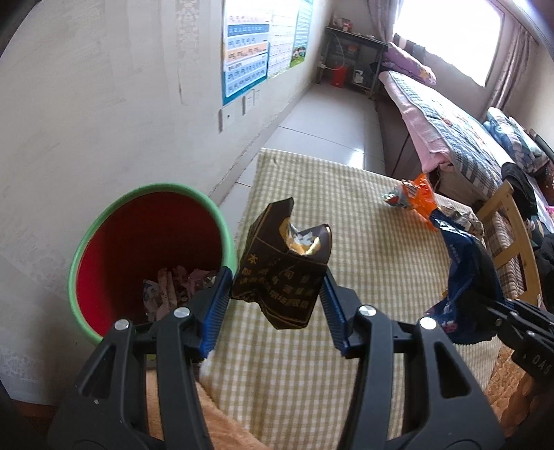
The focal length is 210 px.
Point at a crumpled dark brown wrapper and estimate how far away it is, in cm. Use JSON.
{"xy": [283, 273], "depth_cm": 9.5}
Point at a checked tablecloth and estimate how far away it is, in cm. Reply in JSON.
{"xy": [312, 363], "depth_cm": 19.1}
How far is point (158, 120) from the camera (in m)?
0.396
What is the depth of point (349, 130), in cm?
141.9
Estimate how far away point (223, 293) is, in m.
0.099
